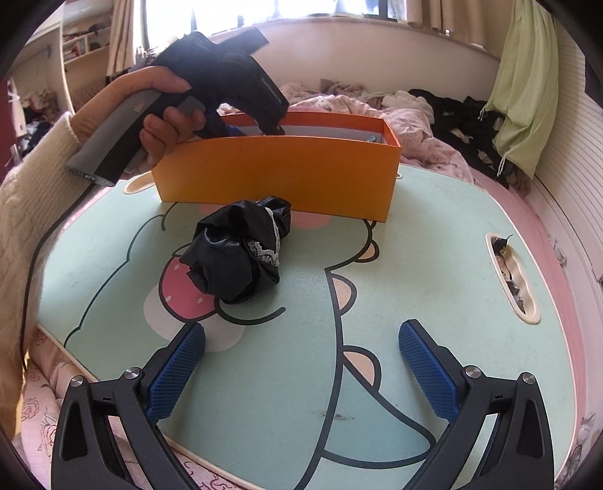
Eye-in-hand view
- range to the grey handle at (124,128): 100 millimetres
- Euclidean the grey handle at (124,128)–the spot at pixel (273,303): 150 millimetres
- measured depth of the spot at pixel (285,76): 1052 millimetres
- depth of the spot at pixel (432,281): 139 millimetres
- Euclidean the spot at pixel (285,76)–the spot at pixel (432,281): 1412 millimetres
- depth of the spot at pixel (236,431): 79 millimetres
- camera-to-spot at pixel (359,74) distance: 929 millimetres
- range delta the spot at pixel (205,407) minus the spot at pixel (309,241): -82 millimetres
